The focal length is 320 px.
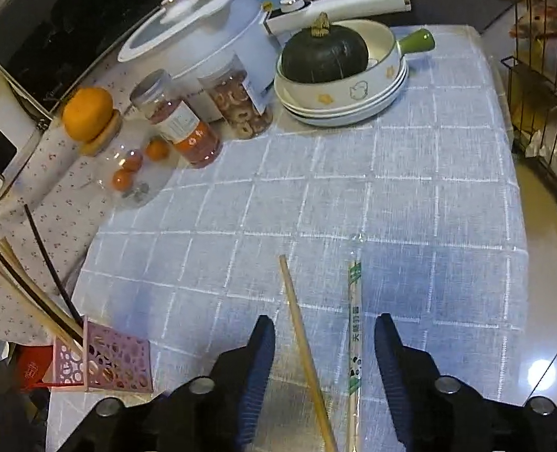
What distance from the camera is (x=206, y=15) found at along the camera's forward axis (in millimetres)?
331

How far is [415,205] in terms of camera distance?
0.295 metres

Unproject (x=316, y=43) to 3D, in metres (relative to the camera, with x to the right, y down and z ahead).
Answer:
(0.035, -0.205, 0.318)

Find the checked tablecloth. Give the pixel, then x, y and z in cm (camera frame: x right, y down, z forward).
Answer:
(410,193), at (13.0, -3.4, 30.2)

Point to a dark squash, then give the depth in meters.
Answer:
(323, 54), 0.315 meters

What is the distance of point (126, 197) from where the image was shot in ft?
1.694

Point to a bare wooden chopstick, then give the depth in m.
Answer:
(313, 376), 0.260 m

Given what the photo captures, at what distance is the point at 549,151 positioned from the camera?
1.281ft

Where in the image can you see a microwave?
[90, 4]

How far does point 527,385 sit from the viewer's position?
0.347 m

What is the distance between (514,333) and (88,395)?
0.527 metres

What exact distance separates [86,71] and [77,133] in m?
0.226

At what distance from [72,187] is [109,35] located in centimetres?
33.9

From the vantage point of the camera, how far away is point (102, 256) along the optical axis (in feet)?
1.560

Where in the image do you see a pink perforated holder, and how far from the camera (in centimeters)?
[116,363], 29.3 centimeters

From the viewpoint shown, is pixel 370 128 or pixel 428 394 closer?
pixel 428 394

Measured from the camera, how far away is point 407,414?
0.068m

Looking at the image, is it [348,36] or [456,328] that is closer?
[456,328]

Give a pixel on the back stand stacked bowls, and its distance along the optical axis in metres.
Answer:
(347, 109), 0.341 metres

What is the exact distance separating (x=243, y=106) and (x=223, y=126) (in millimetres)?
95

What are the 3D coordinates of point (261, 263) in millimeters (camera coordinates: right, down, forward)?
(-18, 39, 339)

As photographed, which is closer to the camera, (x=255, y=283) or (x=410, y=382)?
(x=410, y=382)

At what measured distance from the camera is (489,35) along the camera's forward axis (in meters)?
0.692
